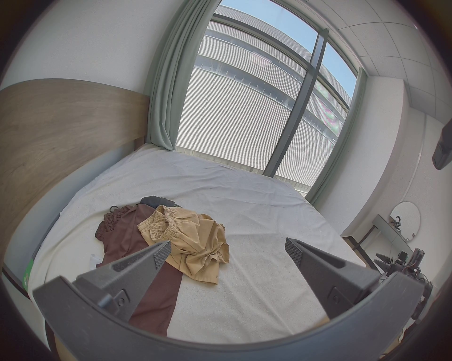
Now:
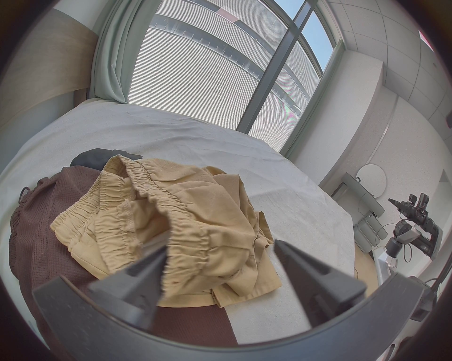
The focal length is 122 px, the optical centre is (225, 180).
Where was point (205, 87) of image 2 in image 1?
[234, 138]
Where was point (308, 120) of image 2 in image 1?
[337, 159]
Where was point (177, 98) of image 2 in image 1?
[212, 148]
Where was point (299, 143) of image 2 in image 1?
[329, 184]
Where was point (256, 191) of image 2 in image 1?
[239, 232]
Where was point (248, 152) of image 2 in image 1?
[259, 198]
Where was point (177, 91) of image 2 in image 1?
[212, 142]
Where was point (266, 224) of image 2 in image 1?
[228, 252]
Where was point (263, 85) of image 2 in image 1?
[286, 132]
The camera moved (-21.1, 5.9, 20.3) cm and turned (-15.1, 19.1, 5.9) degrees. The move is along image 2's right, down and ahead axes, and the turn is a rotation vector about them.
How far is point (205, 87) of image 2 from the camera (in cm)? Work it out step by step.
Match in image 1: (234, 138)
Lens distortion: too large to triangulate
Estimated depth ≈ 99.0 cm
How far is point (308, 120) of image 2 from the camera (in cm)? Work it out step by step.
Match in image 1: (337, 159)
Lens distortion: too large to triangulate
Estimated depth ≈ 168.5 cm
